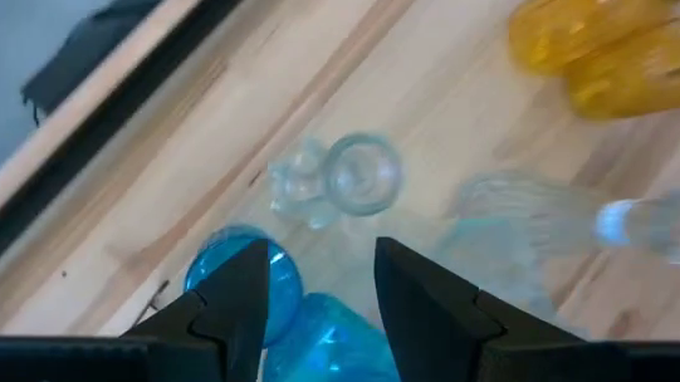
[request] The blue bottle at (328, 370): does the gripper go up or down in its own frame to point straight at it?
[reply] down
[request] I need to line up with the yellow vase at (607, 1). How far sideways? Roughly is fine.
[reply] right 19cm
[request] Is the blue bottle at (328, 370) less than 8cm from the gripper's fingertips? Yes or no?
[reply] no
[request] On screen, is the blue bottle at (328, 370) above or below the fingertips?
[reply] below
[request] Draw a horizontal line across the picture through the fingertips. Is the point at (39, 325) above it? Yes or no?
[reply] no
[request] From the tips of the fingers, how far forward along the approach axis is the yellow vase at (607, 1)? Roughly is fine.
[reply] roughly 18cm
